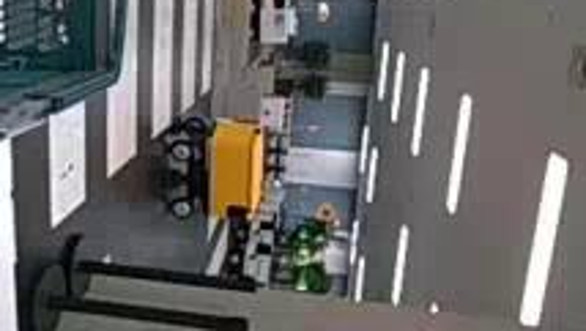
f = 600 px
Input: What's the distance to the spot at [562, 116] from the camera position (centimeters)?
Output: roughly 417.2 centimeters
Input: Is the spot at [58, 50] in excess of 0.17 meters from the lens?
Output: yes
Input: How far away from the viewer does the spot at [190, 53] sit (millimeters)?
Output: roughly 5129 millimeters
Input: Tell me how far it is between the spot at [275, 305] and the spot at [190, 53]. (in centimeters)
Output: roughly 279.5 centimeters
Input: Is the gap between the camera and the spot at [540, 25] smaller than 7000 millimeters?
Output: yes
